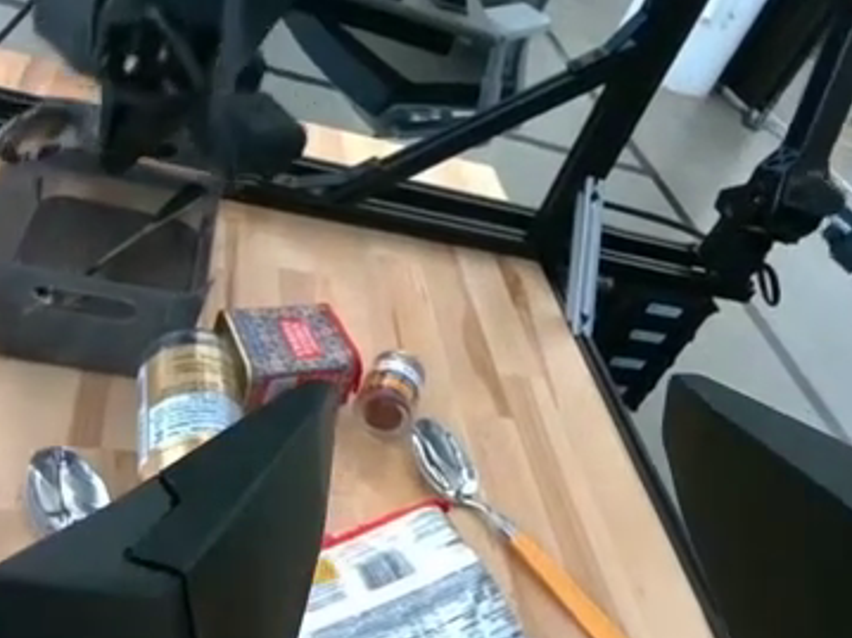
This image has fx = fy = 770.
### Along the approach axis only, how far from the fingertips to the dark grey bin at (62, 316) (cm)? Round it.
31 cm

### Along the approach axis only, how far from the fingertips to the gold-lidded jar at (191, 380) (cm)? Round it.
29 cm

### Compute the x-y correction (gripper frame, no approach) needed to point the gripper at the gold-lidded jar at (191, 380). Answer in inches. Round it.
left by 6 in, down by 6 in

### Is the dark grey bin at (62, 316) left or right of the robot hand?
left

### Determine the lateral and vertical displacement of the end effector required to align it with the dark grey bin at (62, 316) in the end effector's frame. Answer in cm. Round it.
left by 23 cm, down by 12 cm

